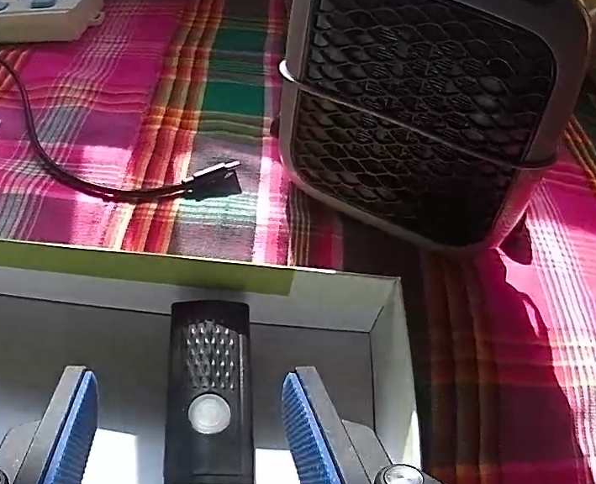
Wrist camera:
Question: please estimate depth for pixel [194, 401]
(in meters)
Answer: 0.153 metres

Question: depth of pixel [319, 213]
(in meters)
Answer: 0.243 metres

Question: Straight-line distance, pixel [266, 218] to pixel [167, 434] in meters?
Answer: 0.116 metres

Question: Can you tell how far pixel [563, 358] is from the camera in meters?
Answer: 0.213 metres

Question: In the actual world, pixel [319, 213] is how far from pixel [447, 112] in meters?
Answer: 0.083 metres

